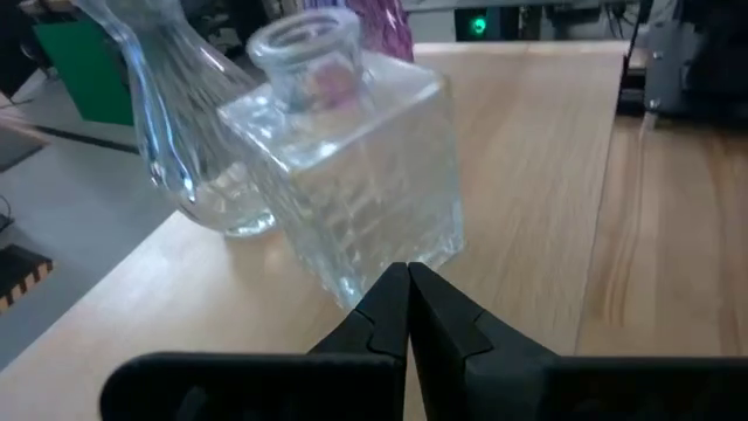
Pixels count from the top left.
Prompt: Tell me how the hand must move, in its own frame, to be at the vase near (185,80). Answer in cm.
Response: left: 7.9 centimetres / up: 5.4 centimetres / forward: 4.6 centimetres

